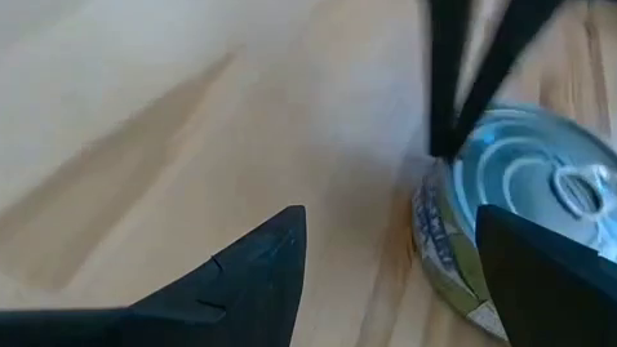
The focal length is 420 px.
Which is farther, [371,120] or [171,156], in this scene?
[371,120]

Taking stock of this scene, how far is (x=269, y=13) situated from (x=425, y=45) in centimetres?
8.7

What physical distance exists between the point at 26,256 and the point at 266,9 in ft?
0.503

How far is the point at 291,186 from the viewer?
16.0cm

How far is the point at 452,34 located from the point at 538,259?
0.075 metres

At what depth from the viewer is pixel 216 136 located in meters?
0.168

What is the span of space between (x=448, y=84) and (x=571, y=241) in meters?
0.064

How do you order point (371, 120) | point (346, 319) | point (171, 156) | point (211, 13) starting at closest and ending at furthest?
point (346, 319)
point (171, 156)
point (371, 120)
point (211, 13)

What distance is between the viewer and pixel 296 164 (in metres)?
0.166

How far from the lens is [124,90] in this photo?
17.3cm

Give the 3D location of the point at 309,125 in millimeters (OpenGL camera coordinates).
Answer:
(1, 20, -179)

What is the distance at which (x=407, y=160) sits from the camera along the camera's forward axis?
0.176 m

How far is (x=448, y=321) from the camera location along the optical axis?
0.455 ft

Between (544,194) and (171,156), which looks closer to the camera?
(544,194)

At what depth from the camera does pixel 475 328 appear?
0.454 ft

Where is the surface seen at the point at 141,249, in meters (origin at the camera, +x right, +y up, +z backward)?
(-0.051, -0.023, -0.138)

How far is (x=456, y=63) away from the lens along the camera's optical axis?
4.85 inches

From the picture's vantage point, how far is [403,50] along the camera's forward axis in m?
0.221

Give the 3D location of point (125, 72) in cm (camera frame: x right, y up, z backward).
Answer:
(-7.4, 4.1, -17.9)

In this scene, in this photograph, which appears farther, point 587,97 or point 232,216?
point 587,97

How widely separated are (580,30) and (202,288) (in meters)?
0.317

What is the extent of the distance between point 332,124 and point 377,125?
21 mm

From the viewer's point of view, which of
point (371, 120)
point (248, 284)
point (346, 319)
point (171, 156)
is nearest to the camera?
point (248, 284)
